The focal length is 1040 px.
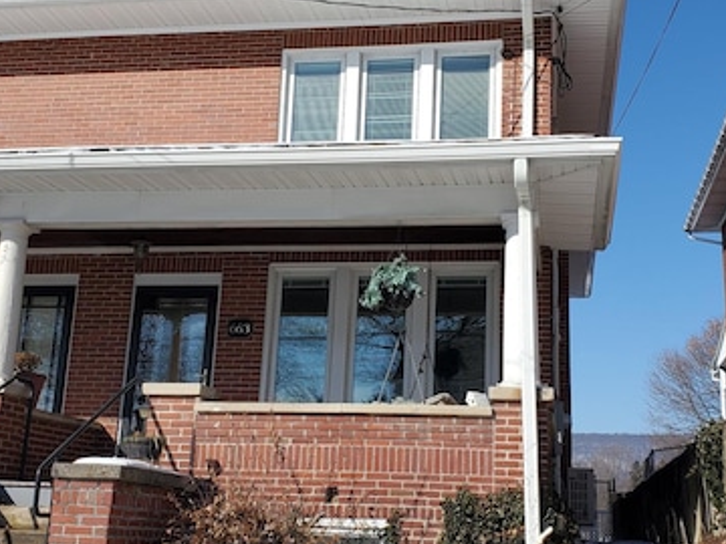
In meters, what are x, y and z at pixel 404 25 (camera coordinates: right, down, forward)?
(0.47, -2.77, 11.57)

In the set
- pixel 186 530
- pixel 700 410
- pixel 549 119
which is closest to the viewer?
pixel 186 530

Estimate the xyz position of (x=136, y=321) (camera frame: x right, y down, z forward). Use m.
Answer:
(-2.70, 0.59, 12.58)

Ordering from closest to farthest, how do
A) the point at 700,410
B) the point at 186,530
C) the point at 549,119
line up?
the point at 186,530 < the point at 549,119 < the point at 700,410

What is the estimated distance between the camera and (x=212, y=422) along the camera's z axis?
9.34 meters

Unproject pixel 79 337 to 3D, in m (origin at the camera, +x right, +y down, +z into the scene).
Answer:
(-3.36, 0.78, 12.58)

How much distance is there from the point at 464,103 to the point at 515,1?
1220mm

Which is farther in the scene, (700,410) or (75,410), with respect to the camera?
(700,410)

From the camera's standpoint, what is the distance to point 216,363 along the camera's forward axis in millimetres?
12159

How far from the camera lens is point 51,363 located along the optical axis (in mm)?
12758

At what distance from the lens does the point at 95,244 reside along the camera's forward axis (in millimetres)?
12706

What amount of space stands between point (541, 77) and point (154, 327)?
214 inches

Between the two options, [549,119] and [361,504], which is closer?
[361,504]

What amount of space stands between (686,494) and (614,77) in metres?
5.16

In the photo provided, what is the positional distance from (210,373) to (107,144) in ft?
9.48

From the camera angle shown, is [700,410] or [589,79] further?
[700,410]

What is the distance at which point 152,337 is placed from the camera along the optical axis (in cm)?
1256

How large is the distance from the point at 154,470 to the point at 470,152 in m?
4.00

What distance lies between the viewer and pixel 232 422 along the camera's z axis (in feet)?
30.6

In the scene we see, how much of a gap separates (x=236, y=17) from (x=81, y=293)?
380cm

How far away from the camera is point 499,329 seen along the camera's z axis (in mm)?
11586

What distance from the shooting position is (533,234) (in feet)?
31.7

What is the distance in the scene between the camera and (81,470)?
7207 millimetres
